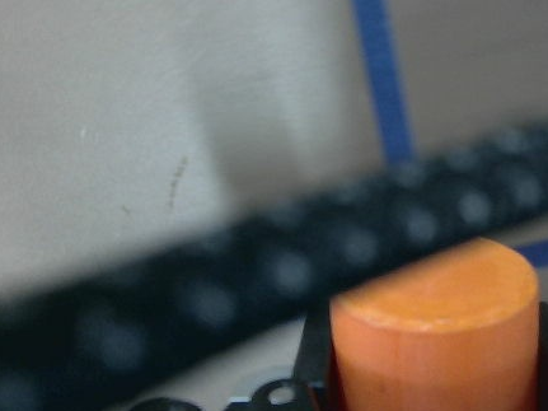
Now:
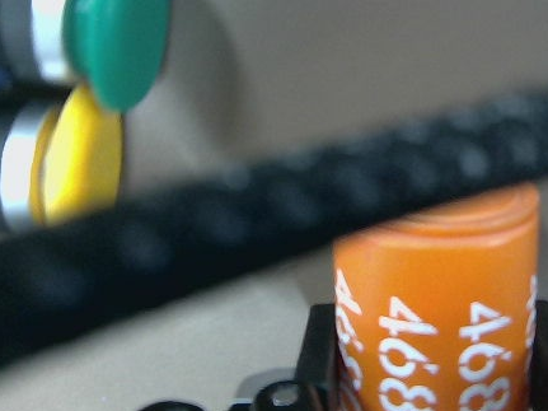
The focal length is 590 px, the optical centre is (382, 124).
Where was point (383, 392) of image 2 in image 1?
moved
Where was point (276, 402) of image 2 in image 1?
on the gripper
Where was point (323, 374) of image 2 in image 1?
on the gripper
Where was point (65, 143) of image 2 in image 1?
out of view
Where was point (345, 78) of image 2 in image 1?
out of view
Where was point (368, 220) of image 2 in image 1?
moved
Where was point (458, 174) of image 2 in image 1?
moved
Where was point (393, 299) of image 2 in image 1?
out of view
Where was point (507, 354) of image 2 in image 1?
out of view
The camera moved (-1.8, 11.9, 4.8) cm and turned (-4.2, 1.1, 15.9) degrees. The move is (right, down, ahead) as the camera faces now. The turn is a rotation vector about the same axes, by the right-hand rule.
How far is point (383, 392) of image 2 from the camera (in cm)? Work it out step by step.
Same point in image 1: it moved, so can't triangulate
Depth by eye ~ 11.5 cm
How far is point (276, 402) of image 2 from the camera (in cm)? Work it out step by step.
Same point in image 1: it moves with the camera, so can't triangulate
Depth by eye ~ 10.6 cm
